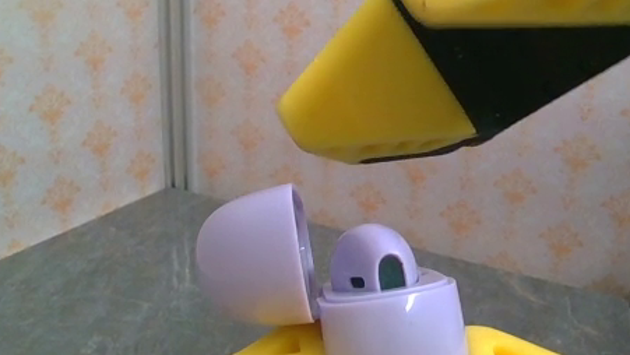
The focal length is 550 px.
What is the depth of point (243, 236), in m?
0.075
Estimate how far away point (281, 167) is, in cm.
86.7
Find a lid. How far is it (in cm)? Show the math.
Position in the image: (253, 248)
Endpoints: (243, 197), (265, 325)
Size in the image = √((265 − 243)² + (325 − 197)²) = 130 px
Actual size ≈ 1.8 cm
Distance = focal length × actual size ÷ size in the image = 550 × 1.8 ÷ 130 = 7.6 cm
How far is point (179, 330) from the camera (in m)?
0.542
